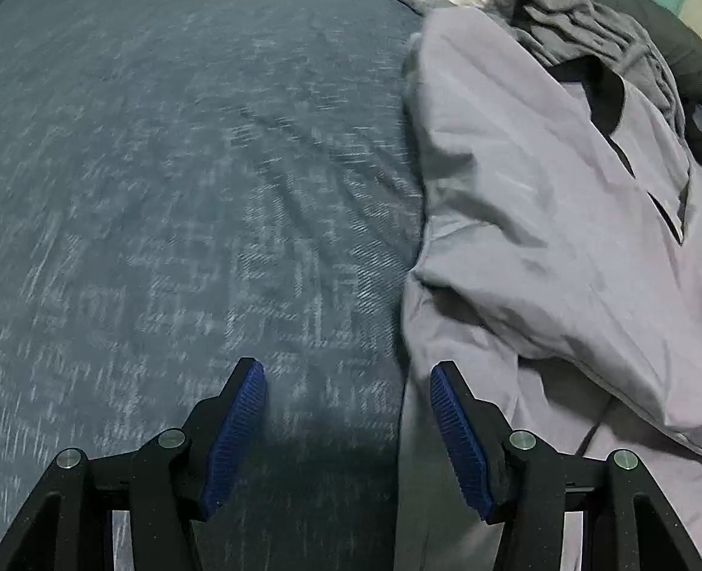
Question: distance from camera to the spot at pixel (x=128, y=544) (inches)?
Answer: 4 in

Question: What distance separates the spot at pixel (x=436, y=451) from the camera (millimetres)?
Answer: 124 mm

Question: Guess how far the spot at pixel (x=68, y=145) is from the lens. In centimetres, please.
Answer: 17 cm

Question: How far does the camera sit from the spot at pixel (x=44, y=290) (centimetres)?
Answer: 13 cm

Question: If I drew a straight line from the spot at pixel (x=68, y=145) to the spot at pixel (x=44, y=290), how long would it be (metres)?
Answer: 0.11 m

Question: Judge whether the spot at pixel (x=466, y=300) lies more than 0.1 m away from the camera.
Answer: yes

